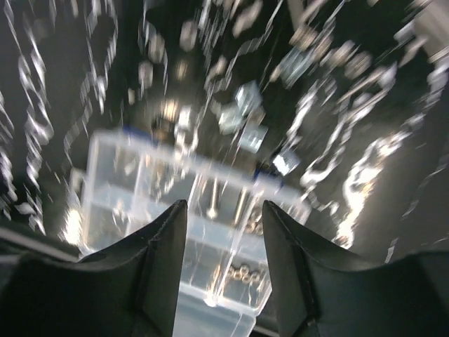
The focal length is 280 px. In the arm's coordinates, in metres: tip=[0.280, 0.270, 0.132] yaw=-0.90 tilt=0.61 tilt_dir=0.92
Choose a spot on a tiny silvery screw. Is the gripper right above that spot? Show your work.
Tiny silvery screw: at (212, 210)
Where the gripper would land: (246, 156)
Offset right in the image ≈ -0.033 m
Offset up in the image ≈ -0.057 m
Image right, in the arm's axes = (cos(yaw), sin(yaw)) = (cos(-0.90), sin(-0.90)) = (0.622, -0.783)
Image up, in the arm's axes = (-sin(yaw), cos(yaw)) = (0.783, 0.622)
Move = offset right × image right + offset up × image up = -0.033 × (0.622, -0.783) + (-0.057) × (0.783, 0.622) = (-0.065, -0.010) m
Target = tip + move = (0.280, 0.270) + (-0.065, -0.010) = (0.215, 0.260) m
Distance to move = √((-0.065)² + (-0.010)²) = 0.066 m
Lined up (within 0.02 m)? 0.066 ≥ 0.02, so no
